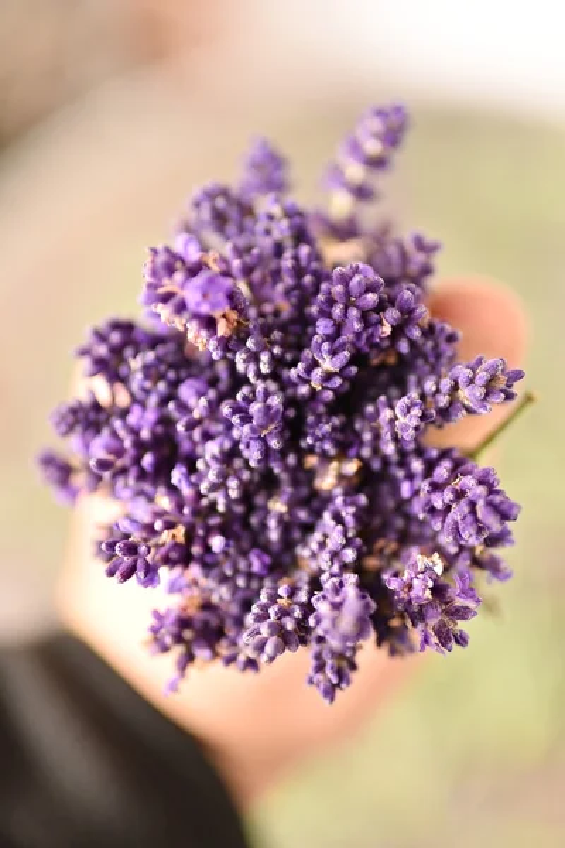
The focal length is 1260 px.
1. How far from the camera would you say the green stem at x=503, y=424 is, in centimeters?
23.2 centimeters.
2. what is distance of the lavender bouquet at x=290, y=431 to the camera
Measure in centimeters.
20.9 centimeters.
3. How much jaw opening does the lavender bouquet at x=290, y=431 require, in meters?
0.090 meters.
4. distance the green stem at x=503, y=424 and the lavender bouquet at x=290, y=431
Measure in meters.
0.045 meters.
